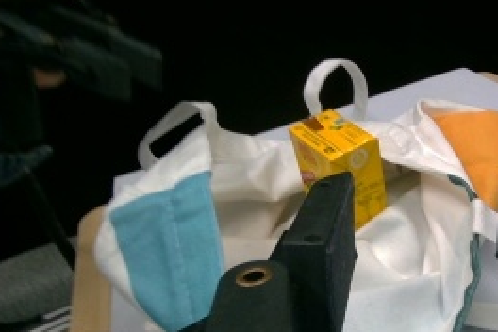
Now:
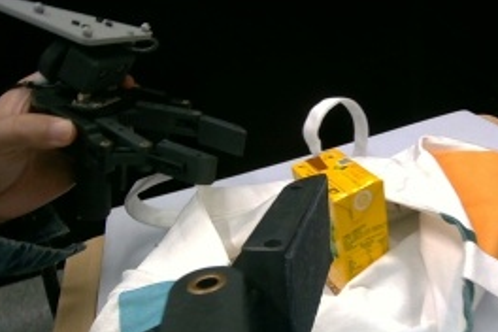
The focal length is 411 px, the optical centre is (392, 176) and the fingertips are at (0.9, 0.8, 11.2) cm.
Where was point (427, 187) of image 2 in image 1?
[428, 150]
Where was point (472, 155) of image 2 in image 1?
[469, 116]
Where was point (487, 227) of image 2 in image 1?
[485, 183]
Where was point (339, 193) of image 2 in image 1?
[335, 152]
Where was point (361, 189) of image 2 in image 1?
[356, 148]
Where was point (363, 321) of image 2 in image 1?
[368, 269]
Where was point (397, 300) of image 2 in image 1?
[400, 252]
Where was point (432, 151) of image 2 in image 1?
[431, 115]
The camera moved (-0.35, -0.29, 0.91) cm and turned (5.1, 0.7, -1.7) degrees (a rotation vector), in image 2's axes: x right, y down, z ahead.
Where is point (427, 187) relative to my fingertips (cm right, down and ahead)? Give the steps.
Match in image 1: (428, 150)
Lens distortion: small
Corrected for the turn = (428, 150) rotated by (-5.1, -0.7, 1.7) degrees = (423, 188)
Disparity in x = 423 - 427 = -4 px, too small to triangulate
Depth ≈ 31.5 cm
Right of the camera = (x - centre x) * depth / focal length = (427 - 392) * 31.5 / 411 = 2.7 cm
Down from the camera = (y - centre y) * depth / focal length = (187 - 176) * 31.5 / 411 = 0.8 cm
Offset = (right, down, depth) - fingertips = (2.7, 0.8, 31.5) - (0.9, 0.8, 11.2) = (1.8, 0.0, 20.3) cm
Between the fingers? no
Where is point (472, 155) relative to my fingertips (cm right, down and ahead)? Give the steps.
Match in image 1: (469, 116)
Lens distortion: small
Corrected for the turn = (469, 116) rotated by (-5.1, -0.7, 1.7) degrees = (464, 155)
Disparity in x = 464 - 472 = -8 px, too small to triangulate
Depth ≈ 35.0 cm
Right of the camera = (x - centre x) * depth / focal length = (472 - 392) * 35.0 / 411 = 6.8 cm
Down from the camera = (y - centre y) * depth / focal length = (155 - 176) * 35.0 / 411 = -1.8 cm
Offset = (right, down, depth) - fingertips = (6.8, -1.8, 35.0) - (0.9, 0.8, 11.2) = (5.9, -2.6, 23.8) cm
Between the fingers? no
